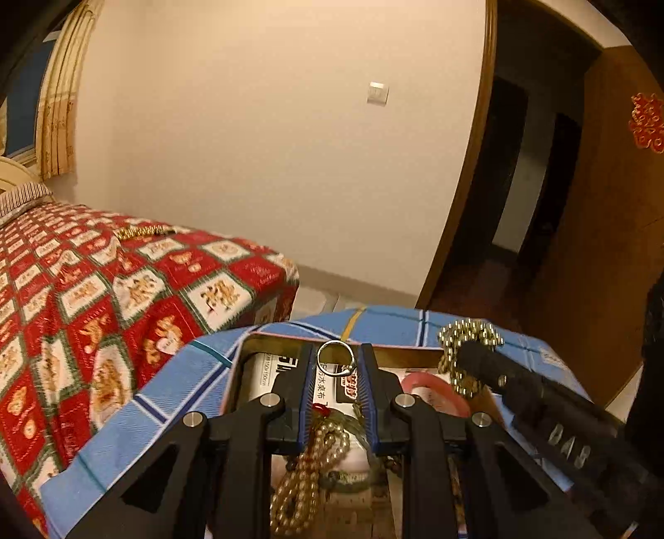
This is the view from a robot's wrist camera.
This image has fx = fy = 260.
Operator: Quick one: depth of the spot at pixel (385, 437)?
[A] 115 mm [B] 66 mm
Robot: B
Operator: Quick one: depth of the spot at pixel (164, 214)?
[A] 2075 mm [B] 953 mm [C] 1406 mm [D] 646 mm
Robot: C
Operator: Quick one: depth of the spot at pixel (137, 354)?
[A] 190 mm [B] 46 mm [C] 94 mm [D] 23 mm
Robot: A
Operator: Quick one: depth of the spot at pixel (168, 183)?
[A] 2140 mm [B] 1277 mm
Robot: B
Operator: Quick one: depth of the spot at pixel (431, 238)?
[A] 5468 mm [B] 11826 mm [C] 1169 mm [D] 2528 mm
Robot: C
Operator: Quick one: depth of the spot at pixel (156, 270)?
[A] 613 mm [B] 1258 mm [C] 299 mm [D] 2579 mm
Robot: C
